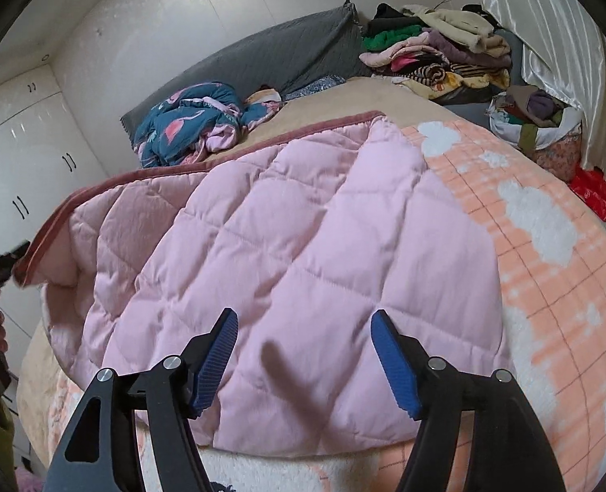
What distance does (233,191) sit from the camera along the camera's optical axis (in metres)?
0.197

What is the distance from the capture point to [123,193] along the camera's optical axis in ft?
0.606

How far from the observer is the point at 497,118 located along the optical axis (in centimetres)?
80.8

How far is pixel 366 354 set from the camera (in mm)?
117

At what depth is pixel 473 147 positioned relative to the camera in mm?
344

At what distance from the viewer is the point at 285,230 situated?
0.553 feet

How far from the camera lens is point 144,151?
4.040 feet

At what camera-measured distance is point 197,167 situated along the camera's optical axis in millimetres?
231

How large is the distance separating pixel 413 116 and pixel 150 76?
229.3 cm

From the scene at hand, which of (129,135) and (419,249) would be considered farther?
(129,135)

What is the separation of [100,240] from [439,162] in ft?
1.530

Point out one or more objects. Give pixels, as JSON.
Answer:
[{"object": "orange checked blanket", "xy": [549, 269]}]

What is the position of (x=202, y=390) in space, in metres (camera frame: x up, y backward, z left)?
(-0.047, -0.066, 0.033)

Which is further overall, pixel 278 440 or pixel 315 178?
pixel 315 178

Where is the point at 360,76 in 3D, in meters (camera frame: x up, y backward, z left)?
(1.211, -1.426, -0.405)

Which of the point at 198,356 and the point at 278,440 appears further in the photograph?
the point at 278,440

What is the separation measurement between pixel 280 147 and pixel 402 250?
15.3 cm

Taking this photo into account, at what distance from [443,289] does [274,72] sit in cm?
187.0
